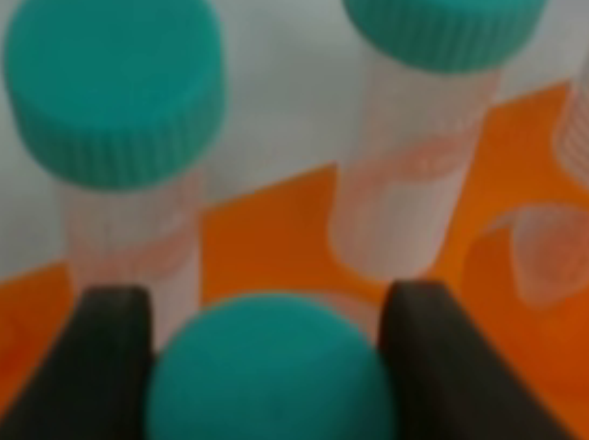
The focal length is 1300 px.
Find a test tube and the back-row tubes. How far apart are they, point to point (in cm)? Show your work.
Test tube: at (268, 428), depth ~ 10.2 cm
Back-row tubes: at (115, 80), depth ~ 11.1 cm
Offset in the image plane ~ 3.0 cm
Depth offset = 11.1 - 10.2 = 0.9 cm
Straight-line distance = sqrt(offset in the image plane**2 + depth offset**2) = sqrt(3.0**2 + 0.9**2) = 3.1 cm
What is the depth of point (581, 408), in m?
0.178
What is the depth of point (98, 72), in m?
0.112
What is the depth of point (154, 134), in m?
0.110
